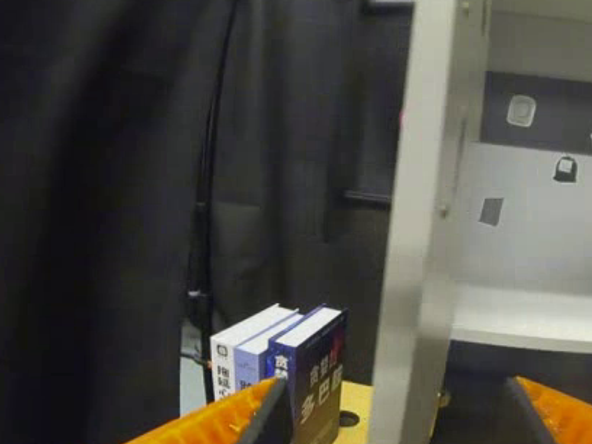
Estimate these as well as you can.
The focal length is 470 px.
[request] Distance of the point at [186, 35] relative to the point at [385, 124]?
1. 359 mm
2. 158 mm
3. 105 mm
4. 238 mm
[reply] 1. 359 mm
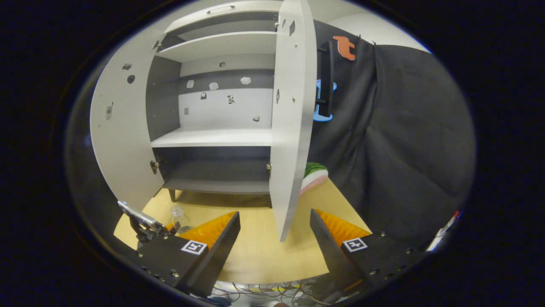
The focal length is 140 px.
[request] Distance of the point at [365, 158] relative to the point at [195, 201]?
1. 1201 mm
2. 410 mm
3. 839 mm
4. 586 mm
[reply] 1. 1201 mm
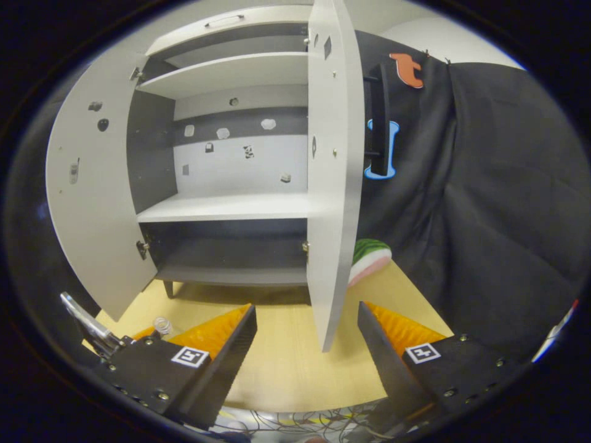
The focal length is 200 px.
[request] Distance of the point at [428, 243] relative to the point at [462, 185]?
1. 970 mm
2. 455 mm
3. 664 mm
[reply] 2. 455 mm
